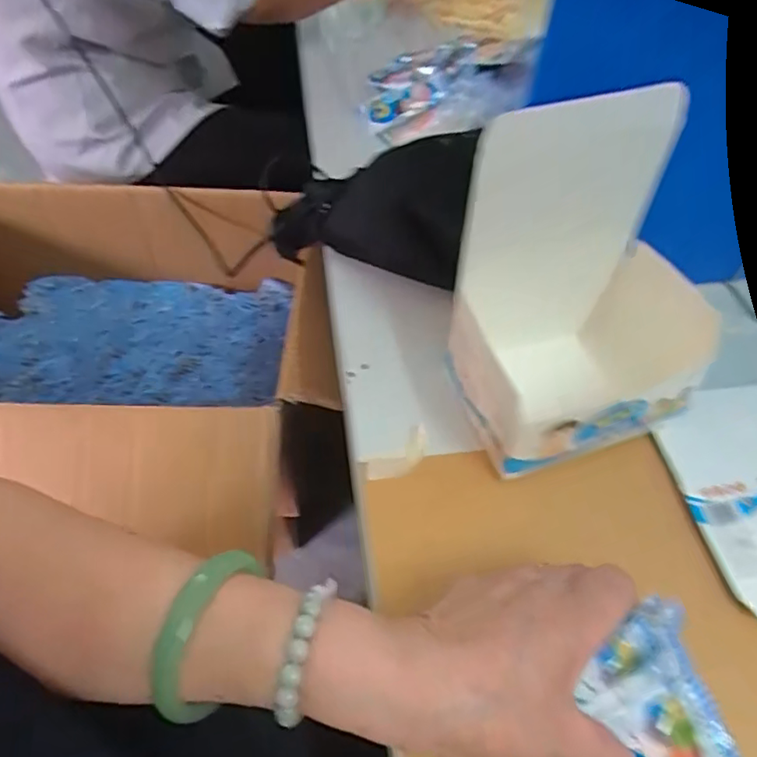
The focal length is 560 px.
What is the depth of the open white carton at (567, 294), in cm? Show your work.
Edges: (586, 97), (586, 451)
Actual size ≈ 22.0 cm
Size in the image = 451 − 97 = 354 px
Depth = focal length × actual size ÷ size in the image = 560 × 22.0 ÷ 354 = 34.8 cm
